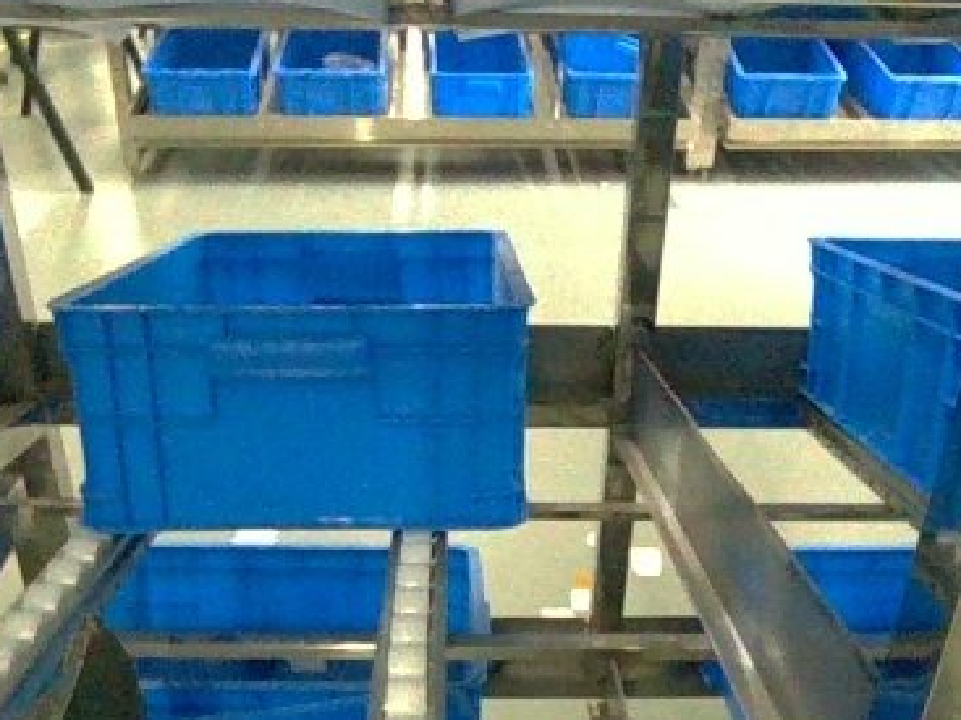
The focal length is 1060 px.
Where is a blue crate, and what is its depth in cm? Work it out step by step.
Location: (271, 380)
Opposite edges: (75, 385), (525, 378)
Apparent size = sqrt((525 - 75)^2 + (385 - 378)^2) = 450 px
Physical size ≈ 30.1 cm
Depth = focal length * physical size / apparent size = 1060 * 30.1 / 450 = 70.9 cm
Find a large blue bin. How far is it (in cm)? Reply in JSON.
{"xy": [229, 579], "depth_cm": 127.9}
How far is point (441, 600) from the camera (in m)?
0.69
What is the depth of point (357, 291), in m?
1.09
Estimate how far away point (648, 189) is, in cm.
101.6
